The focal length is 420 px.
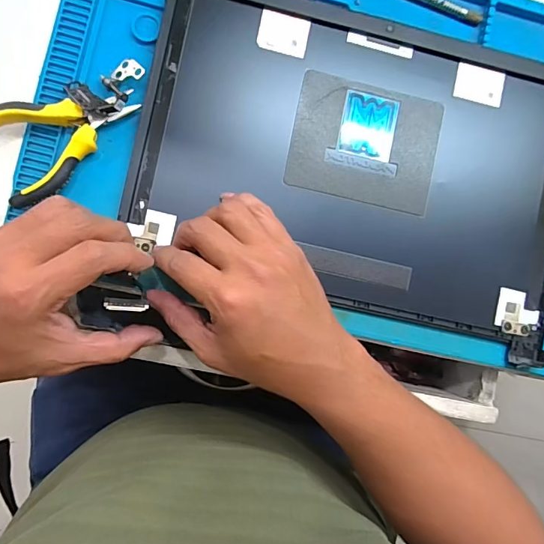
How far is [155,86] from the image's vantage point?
32.4cm

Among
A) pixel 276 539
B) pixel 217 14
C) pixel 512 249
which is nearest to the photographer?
pixel 276 539

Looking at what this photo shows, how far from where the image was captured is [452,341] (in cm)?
36.9

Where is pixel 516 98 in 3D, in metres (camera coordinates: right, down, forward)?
(0.209, -0.151, 0.387)

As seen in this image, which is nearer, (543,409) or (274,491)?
(274,491)

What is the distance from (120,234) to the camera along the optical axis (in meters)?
0.275

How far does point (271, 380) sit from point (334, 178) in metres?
0.172

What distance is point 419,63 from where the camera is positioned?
371 millimetres

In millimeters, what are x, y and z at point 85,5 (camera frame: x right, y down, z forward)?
(-152, -215, 327)

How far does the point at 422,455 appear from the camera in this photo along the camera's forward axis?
30.8cm

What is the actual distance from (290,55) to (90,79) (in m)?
0.163

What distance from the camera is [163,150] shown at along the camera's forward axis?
1.072 ft

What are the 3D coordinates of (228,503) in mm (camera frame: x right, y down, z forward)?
(-31, 157, 282)

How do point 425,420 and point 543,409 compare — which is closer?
point 425,420

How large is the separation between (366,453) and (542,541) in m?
0.139

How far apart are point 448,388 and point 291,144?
297 mm

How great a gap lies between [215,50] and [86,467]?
339 millimetres

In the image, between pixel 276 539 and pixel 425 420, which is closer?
pixel 276 539

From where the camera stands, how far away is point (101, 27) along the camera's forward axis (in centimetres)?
32.6

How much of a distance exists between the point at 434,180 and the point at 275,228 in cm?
16.3

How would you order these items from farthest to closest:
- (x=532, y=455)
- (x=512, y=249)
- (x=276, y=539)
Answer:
(x=532, y=455) → (x=512, y=249) → (x=276, y=539)

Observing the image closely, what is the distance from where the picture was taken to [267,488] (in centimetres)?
29.9

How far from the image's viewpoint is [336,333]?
11.43 inches
